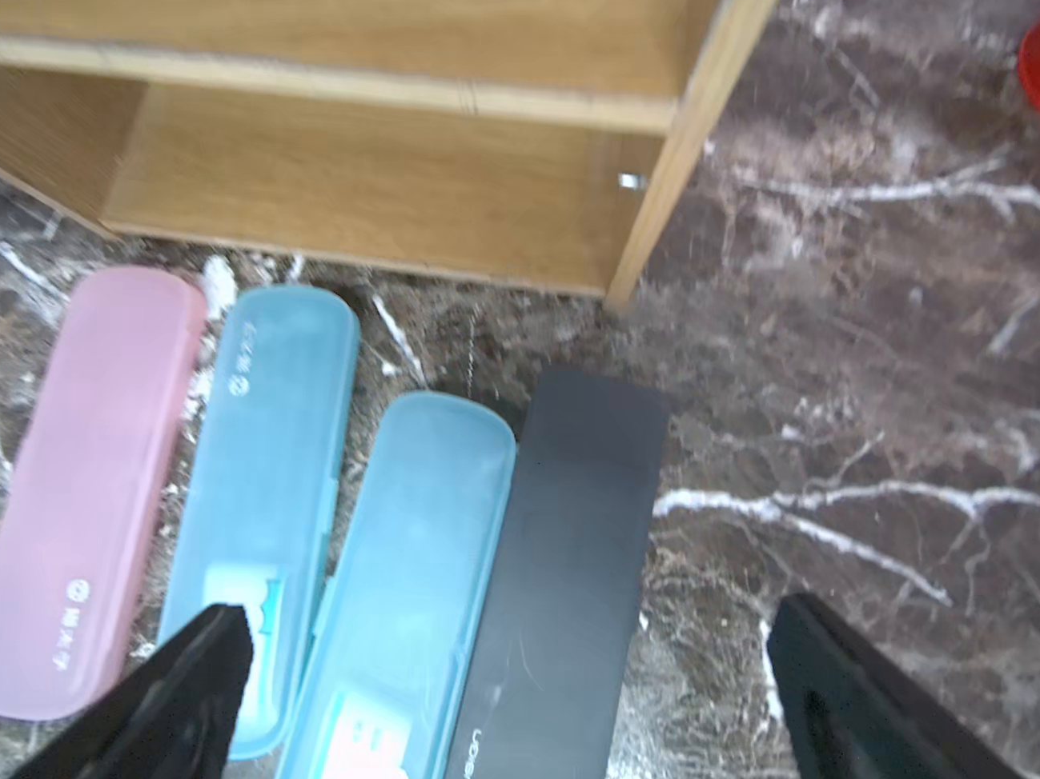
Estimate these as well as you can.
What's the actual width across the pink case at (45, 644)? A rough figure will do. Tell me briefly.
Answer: 82 millimetres or so.
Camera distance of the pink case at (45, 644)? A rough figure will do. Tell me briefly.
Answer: Estimated at 266 millimetres.
